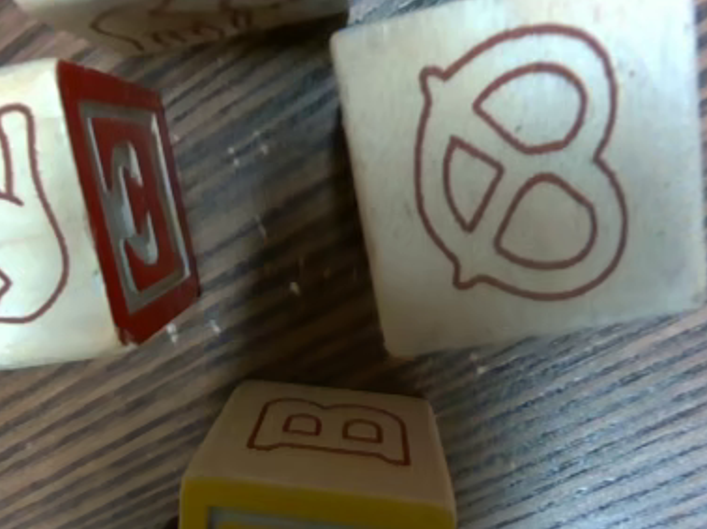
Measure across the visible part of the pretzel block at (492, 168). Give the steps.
Real size ≈ 2.9 cm
Endpoints: (358, 191), (699, 134)
Size in pixels = sqrt((699 - 358)^2 + (191 - 134)^2) = 346 px
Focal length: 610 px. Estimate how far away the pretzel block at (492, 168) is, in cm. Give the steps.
Distance from the camera = focal length * real size / size in pixels = 610 * 2.9 / 346 = 5.1 cm
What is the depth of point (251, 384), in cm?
9.2
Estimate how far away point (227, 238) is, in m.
0.088
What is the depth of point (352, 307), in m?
0.088
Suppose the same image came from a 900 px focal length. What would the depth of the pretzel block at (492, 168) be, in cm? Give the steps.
Distance from the camera = focal length * real size / size in pixels = 900 * 2.9 / 346 = 7.5 cm
